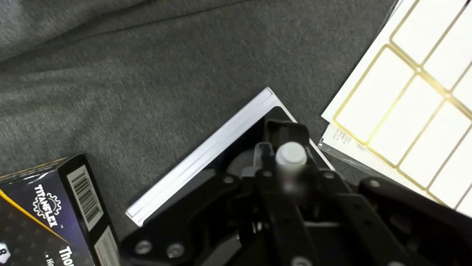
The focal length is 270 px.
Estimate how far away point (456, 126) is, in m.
0.34
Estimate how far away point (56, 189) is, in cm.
22.4
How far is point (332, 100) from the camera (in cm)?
30.8
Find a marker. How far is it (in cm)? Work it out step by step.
Pixel: (291, 152)
Opposite edges: (276, 153), (306, 152)
Size in pixels = √((306 - 276)² + (153 - 152)²) = 30 px
Actual size ≈ 1.6 cm
Depth = focal length · actual size / size in pixels = 270 · 1.6 / 30 = 14.4 cm
